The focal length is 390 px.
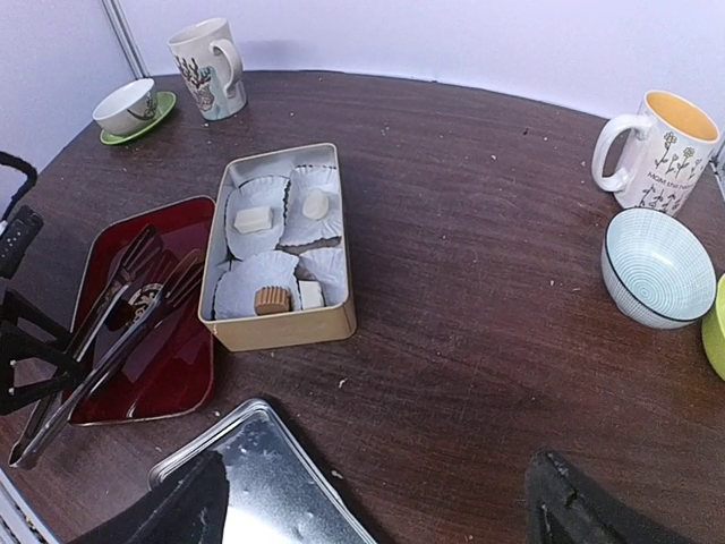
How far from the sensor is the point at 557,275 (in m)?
0.313

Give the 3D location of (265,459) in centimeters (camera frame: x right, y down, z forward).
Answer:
(-7.3, 13.5, 24.4)

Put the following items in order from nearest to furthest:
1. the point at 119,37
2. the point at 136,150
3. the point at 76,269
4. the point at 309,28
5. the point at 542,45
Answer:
the point at 76,269
the point at 542,45
the point at 136,150
the point at 309,28
the point at 119,37

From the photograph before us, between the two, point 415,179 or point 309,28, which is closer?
point 415,179

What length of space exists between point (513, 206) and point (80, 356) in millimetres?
443

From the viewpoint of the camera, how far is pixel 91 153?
1.755 ft

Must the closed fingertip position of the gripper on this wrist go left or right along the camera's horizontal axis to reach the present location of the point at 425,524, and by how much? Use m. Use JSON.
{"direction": "right", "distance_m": 0.036}

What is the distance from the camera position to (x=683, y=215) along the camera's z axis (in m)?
0.338

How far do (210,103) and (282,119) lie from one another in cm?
11.8

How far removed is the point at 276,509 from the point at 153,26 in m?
0.887

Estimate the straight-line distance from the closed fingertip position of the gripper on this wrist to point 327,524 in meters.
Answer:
0.170

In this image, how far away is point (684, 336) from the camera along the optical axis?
26.1 cm

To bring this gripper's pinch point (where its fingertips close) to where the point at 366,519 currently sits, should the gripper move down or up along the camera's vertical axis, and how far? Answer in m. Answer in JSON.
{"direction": "down", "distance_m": 0.111}

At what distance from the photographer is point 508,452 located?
0.234m

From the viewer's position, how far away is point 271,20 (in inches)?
21.74

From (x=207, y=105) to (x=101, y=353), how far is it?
377mm

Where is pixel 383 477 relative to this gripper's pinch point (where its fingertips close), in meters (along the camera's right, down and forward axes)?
(0.008, 0.086, 0.142)

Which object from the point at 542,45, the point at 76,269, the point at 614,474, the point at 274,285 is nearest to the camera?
the point at 614,474

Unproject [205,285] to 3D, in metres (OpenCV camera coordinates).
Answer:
(-0.133, 0.013, 0.295)

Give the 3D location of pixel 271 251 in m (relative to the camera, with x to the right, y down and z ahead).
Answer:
(-0.088, -0.017, 0.342)

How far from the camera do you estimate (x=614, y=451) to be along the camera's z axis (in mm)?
220

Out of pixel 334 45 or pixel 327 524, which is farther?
pixel 334 45

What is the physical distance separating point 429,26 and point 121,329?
1.812 feet

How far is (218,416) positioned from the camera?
0.268 m

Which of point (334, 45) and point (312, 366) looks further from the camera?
point (334, 45)

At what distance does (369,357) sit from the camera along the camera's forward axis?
0.945 feet

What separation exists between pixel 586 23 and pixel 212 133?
547mm
